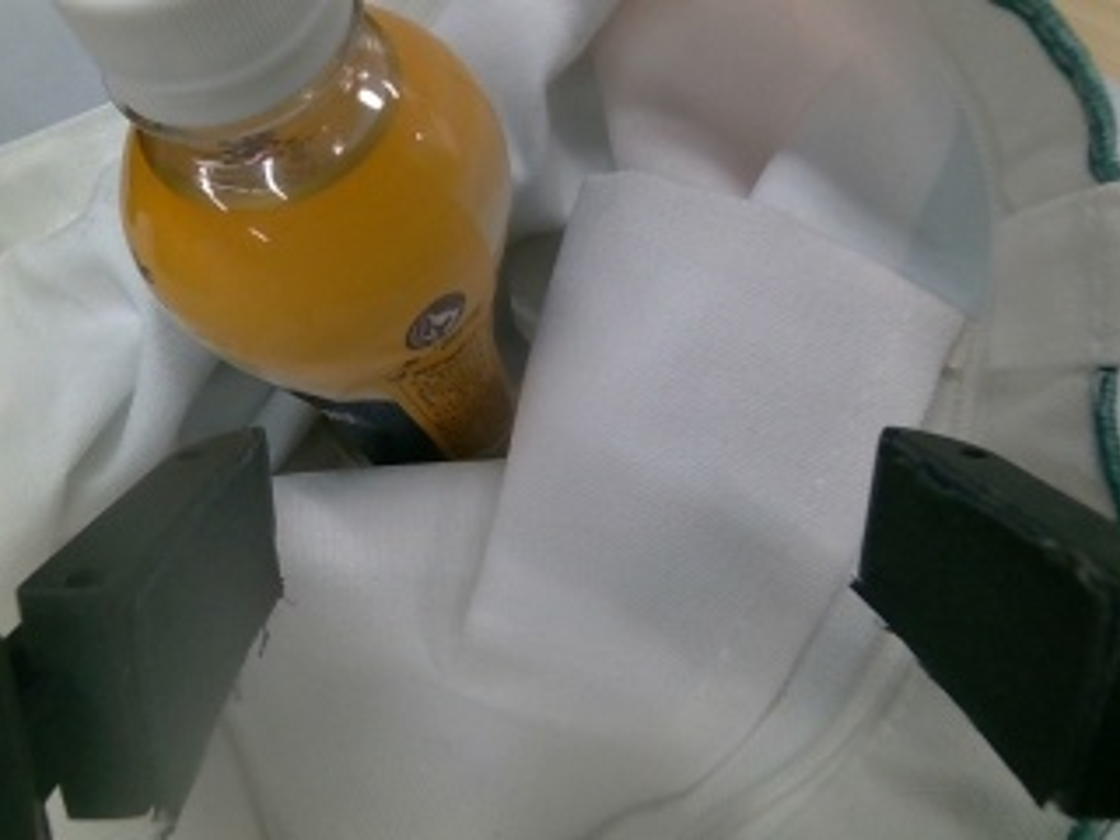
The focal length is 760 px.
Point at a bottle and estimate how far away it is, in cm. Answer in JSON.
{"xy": [316, 162], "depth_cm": 9.4}
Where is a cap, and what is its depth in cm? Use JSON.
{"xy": [201, 61], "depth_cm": 7.7}
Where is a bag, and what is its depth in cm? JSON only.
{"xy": [845, 246], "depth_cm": 13.3}
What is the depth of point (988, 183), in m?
0.126
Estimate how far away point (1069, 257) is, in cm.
10.3
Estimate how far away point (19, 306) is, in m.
0.187
